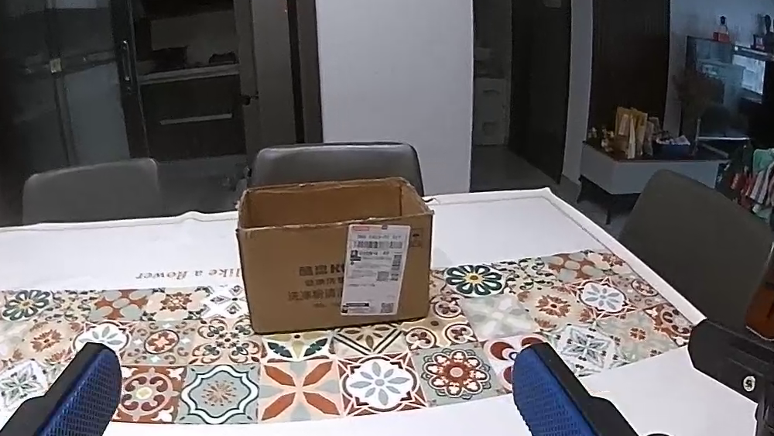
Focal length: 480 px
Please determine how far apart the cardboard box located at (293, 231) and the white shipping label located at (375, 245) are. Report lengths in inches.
3.9 in
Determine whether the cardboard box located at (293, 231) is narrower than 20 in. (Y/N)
Y
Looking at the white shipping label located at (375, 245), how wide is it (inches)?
2.8 in
